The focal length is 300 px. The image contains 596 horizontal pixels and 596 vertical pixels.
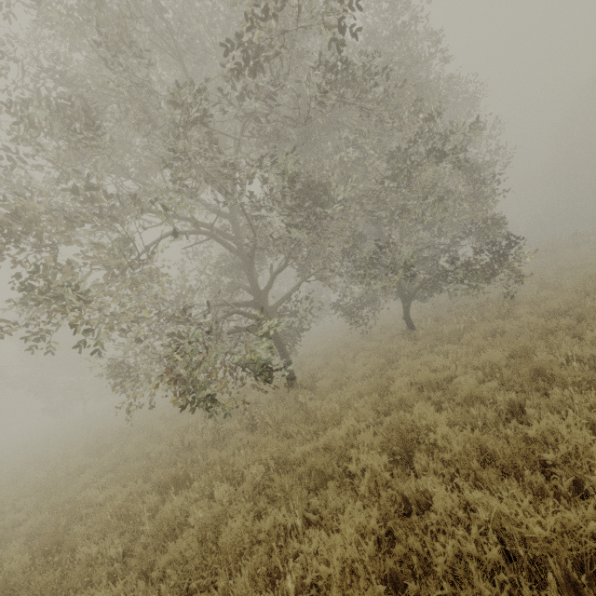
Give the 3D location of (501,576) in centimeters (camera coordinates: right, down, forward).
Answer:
(172, 235, 251)

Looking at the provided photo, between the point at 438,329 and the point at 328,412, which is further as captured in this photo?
the point at 438,329

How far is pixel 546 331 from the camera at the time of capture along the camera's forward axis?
7484 mm

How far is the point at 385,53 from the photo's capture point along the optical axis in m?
10.7

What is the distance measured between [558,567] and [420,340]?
10.3m

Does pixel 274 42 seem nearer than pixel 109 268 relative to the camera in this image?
No

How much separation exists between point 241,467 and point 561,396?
5740mm

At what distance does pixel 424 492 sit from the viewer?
3.83 m

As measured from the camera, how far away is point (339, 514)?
3.72 m

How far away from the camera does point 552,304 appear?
9.27 metres

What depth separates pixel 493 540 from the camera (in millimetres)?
2797

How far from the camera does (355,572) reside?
2.89 metres

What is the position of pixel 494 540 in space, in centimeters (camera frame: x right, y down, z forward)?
(184, 227, 279)

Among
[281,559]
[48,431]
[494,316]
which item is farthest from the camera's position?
[48,431]

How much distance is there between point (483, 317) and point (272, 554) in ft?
37.8

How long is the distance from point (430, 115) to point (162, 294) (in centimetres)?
873

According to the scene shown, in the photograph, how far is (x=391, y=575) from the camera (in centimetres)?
289

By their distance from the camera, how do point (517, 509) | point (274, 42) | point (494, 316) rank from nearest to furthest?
point (517, 509)
point (274, 42)
point (494, 316)

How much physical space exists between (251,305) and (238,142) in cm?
556

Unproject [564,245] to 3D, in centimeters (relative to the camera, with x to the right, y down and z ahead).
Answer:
(2210, -436, 2469)

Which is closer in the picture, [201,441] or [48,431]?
[201,441]

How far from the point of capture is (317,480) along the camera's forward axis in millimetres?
4742
